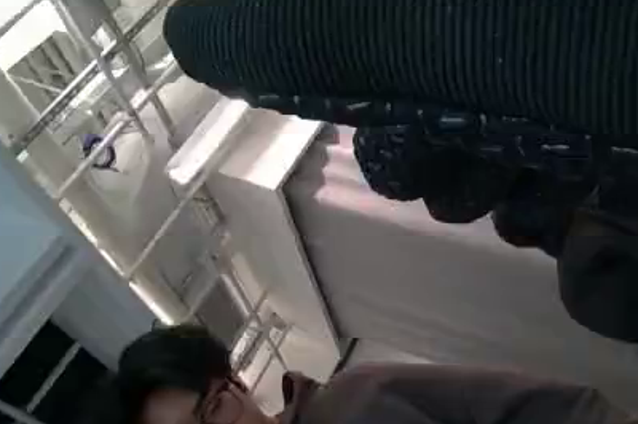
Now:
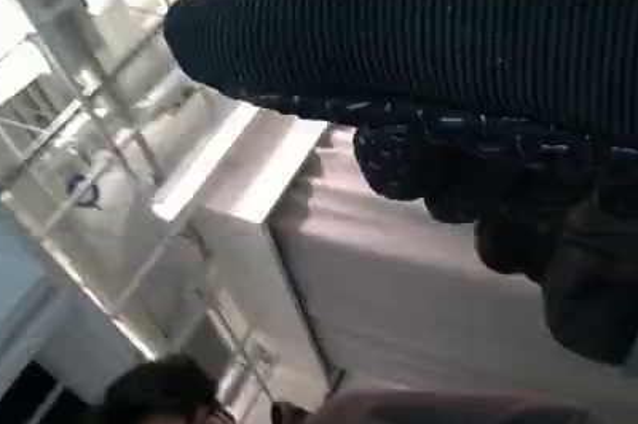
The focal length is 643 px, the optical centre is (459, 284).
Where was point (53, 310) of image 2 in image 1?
[70, 269]
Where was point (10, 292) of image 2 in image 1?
[27, 252]
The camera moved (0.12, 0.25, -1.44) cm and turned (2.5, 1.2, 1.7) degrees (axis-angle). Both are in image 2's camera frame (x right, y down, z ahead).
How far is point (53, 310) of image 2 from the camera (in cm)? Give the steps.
Same point in image 1: (70, 269)
Lens distortion: small
With the camera's turn undone = (70, 269) rotated by (-2.5, -1.2, -1.7) degrees = (51, 309)
Disparity in x = 51 − 53 = -2 px, too small to triangulate
Depth ≈ 208.6 cm
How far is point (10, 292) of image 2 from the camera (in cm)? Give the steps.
Same point in image 1: (27, 252)
Lens distortion: small
With the camera's turn undone = (27, 252) rotated by (-2.5, -1.2, -1.7) degrees = (7, 293)
Disparity in x = 7 − 10 = -3 px, too small to triangulate
Depth ≈ 198.8 cm
